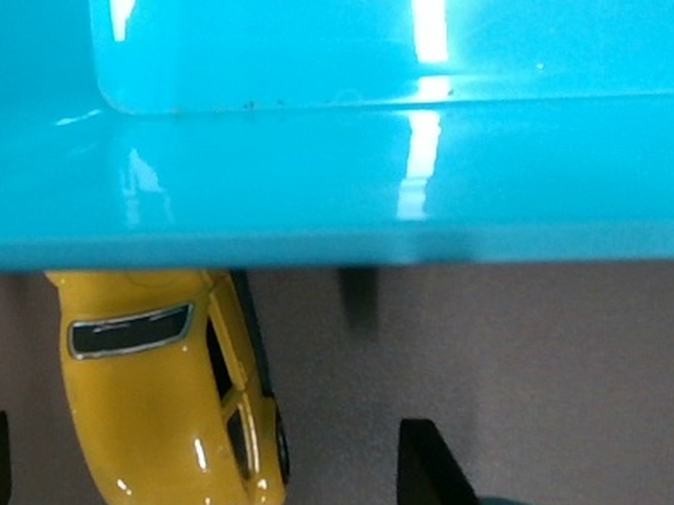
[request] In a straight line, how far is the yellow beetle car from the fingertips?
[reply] 0.014 m.
